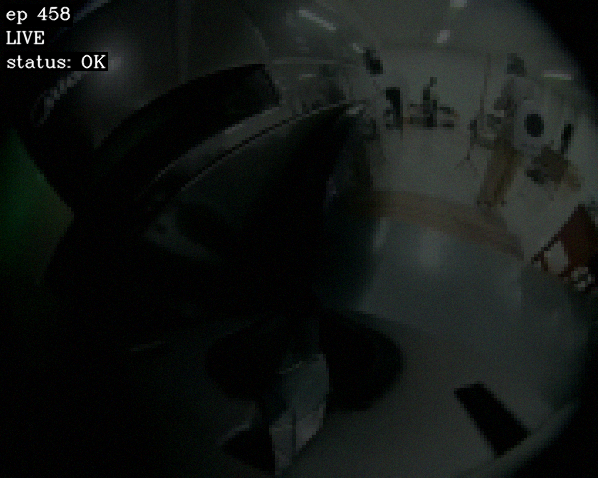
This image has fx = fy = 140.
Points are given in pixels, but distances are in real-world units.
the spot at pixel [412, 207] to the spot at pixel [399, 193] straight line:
0.24 m
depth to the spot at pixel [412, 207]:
1.01 m
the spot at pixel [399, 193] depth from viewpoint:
1.18 m
